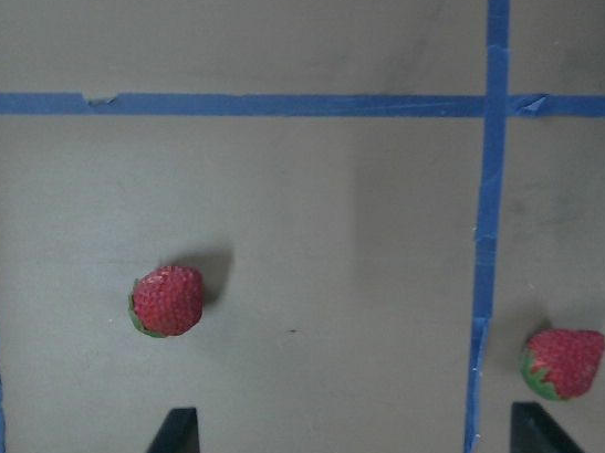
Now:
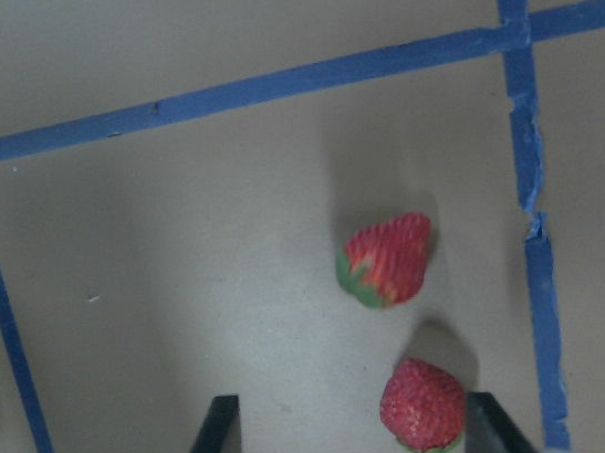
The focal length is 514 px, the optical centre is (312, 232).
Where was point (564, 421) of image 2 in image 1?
[1, 404]
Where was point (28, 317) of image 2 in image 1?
out of view
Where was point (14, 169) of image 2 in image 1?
out of view
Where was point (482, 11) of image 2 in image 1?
out of view
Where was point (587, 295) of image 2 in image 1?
[17, 308]
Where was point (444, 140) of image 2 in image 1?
out of view
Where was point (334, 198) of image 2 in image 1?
out of view
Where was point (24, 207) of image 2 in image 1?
out of view
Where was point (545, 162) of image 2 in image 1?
out of view
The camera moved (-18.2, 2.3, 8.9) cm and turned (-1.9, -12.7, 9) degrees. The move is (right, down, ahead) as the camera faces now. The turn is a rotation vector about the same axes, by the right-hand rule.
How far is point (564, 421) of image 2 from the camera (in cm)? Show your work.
In image 1: (1, 404)
Lens distortion: small
With the camera's turn undone = (1, 404) rotated by (1.9, 12.7, -9) degrees = (167, 404)
Disparity in x = 167 - 564 = -397 px
Pixels from centre = 167 - 312 = -145 px
Depth = (focal length * move right - pixels from centre * move ahead) / disparity = (514 * (-18.2) - (-145) * 8.9) / (-397) = (-9354.8 - (-1290.5)) / (-397) = -8064.3 / (-397) = 20.3 cm
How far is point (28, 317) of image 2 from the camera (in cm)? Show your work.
In image 1: out of view, so can't triangulate
Estimated depth: about 24.2 cm
